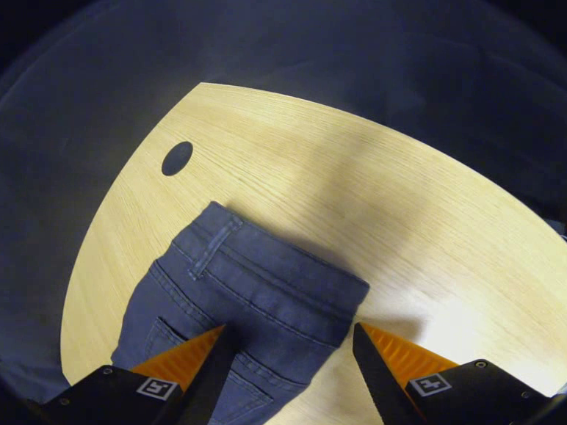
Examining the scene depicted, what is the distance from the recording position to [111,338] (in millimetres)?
227

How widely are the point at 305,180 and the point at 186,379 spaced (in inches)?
7.15

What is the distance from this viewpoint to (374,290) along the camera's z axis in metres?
0.14

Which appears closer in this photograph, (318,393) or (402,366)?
(402,366)

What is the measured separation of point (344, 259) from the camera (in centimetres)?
16.1

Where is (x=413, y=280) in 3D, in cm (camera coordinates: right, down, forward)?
(8.9, 5.1, 13.6)

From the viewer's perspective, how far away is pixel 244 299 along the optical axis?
0.15 metres

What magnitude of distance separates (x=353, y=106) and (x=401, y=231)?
448 mm

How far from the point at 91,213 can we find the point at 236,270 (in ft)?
1.21

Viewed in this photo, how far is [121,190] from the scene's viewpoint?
1.057 feet

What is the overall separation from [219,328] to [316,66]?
1.681 feet

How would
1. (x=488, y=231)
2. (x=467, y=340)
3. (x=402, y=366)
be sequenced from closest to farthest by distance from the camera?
(x=402, y=366) → (x=467, y=340) → (x=488, y=231)

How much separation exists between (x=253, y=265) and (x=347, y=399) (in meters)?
0.14

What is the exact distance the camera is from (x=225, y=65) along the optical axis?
1.141ft

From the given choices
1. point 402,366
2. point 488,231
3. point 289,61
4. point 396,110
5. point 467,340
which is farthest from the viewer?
point 396,110

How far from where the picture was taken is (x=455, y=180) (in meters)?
0.15

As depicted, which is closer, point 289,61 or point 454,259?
point 454,259

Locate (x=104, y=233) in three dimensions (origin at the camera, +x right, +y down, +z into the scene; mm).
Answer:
(-297, 31, 306)

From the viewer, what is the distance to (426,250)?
140mm

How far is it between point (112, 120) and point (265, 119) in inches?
9.77

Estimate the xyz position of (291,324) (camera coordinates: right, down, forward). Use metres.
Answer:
(0.005, 0.082, 0.137)

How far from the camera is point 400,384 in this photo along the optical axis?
5.8cm
